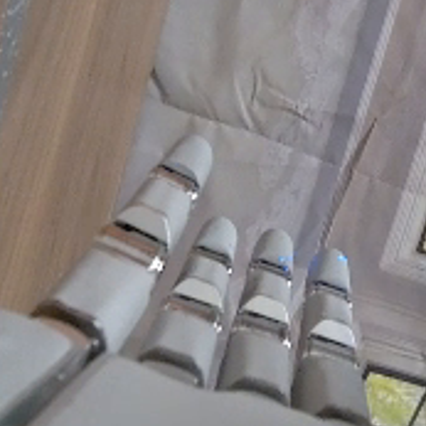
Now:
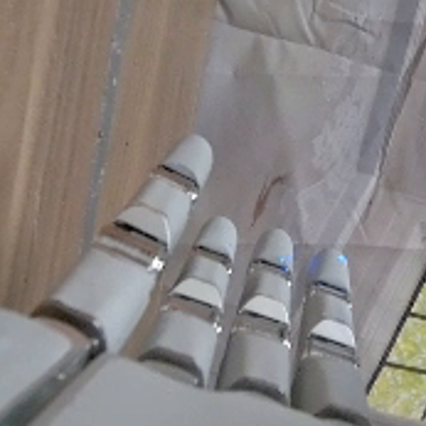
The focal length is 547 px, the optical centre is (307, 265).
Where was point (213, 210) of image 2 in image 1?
hidden
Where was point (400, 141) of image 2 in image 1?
[338, 234]
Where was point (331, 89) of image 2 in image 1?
[267, 177]
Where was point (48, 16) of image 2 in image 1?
out of view
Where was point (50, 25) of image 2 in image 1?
out of view
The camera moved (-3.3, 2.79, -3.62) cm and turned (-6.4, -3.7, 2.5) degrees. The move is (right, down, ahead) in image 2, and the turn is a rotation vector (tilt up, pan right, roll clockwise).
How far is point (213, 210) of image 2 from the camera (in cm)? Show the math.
In image 1: hidden, so can't triangulate
Depth: about 55.1 cm
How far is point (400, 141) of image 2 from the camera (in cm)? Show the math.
In image 1: (338, 234)
Lens distortion: small, but non-square pixels can throw off triangulation
Depth: about 55.7 cm
